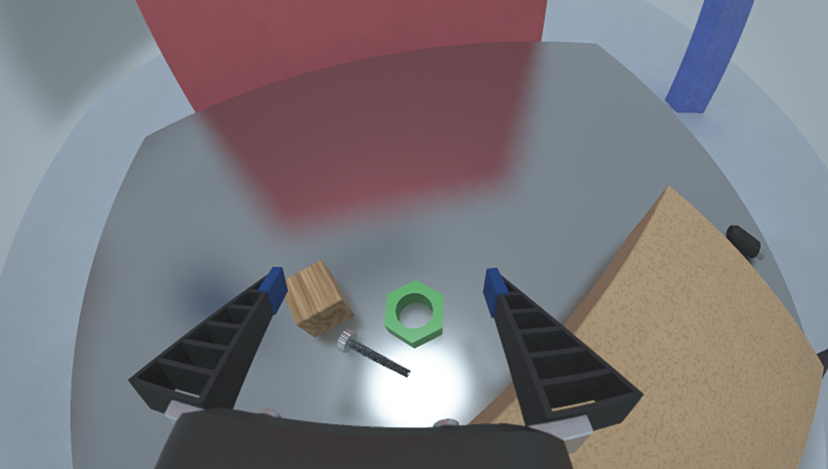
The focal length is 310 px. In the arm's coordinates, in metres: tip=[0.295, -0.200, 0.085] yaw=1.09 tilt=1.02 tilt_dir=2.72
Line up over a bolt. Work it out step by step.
Bolt: at (351, 343)
Going straight down, the gripper lands at: (401, 324)
Offset right in the picture ≈ -0.027 m
Offset up in the picture ≈ -0.014 m
Picture right, in the arm's axes = (cos(yaw), sin(yaw)) = (cos(1.09), sin(1.09)) = (0.462, 0.887)
Picture up, in the arm's axes = (-sin(yaw), cos(yaw)) = (-0.887, 0.462)
Move = offset right · picture right + offset up · picture up = -0.027 · (0.462, 0.887) + (-0.014) · (-0.887, 0.462) = (0.000, -0.030) m
New position = tip + move = (0.295, -0.200) + (0.000, -0.030) = (0.295, -0.230) m
Distance to move = √(0.000² + (-0.030)²) = 0.030 m
Lined up to begin with (within 0.02 m)? 0.030 ≥ 0.02, so no
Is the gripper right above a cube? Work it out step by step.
Cube: at (316, 299)
Going straight down, the gripper lands at: (401, 324)
Offset right in the picture ≈ -0.043 m
Offset up in the picture ≈ 0.006 m
Picture right, in the arm's axes = (cos(yaw), sin(yaw)) = (cos(1.09), sin(1.09)) = (0.462, 0.887)
Picture up, in the arm's axes = (-sin(yaw), cos(yaw)) = (-0.887, 0.462)
Move = offset right · picture right + offset up · picture up = -0.043 · (0.462, 0.887) + 0.006 · (-0.887, 0.462) = (-0.025, -0.035) m
New position = tip + move = (0.295, -0.200) + (-0.025, -0.035) = (0.270, -0.235) m
Distance to move = √((-0.025)² + (-0.035)²) = 0.043 m
Lined up (within 0.02 m)? 0.043 ≥ 0.02, so no
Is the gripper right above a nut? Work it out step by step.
Nut: at (406, 299)
Going straight down, the gripper lands at: (401, 324)
Offset right in the picture ≈ 0.004 m
Offset up in the picture ≈ 0.012 m
Picture right, in the arm's axes = (cos(yaw), sin(yaw)) = (cos(1.09), sin(1.09)) = (0.462, 0.887)
Picture up, in the arm's axes = (-sin(yaw), cos(yaw)) = (-0.887, 0.462)
Move = offset right · picture right + offset up · picture up = 0.004 · (0.462, 0.887) + 0.012 · (-0.887, 0.462) = (-0.009, 0.009) m
New position = tip + move = (0.295, -0.200) + (-0.009, 0.009) = (0.286, -0.191) m
Distance to move = √((-0.009)² + 0.009²) = 0.013 m
Lined up (within 0.02 m)? 0.013 < 0.02, so yes
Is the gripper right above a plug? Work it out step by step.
Plug: at (745, 242)
Going straight down, the gripper lands at: (401, 324)
Offset right in the picture ≈ 0.307 m
Offset up in the picture ≈ 0.027 m
Picture right, in the arm's axes = (cos(yaw), sin(yaw)) = (cos(1.09), sin(1.09)) = (0.462, 0.887)
Picture up, in the arm's axes = (-sin(yaw), cos(yaw)) = (-0.887, 0.462)
Move = offset right · picture right + offset up · picture up = 0.307 · (0.462, 0.887) + 0.027 · (-0.887, 0.462) = (0.118, 0.285) m
New position = tip + move = (0.295, -0.200) + (0.118, 0.285) = (0.413, 0.085) m
Distance to move = √(0.118² + 0.285²) = 0.308 m
Lined up (within 0.02 m)? 0.308 ≥ 0.02, so no
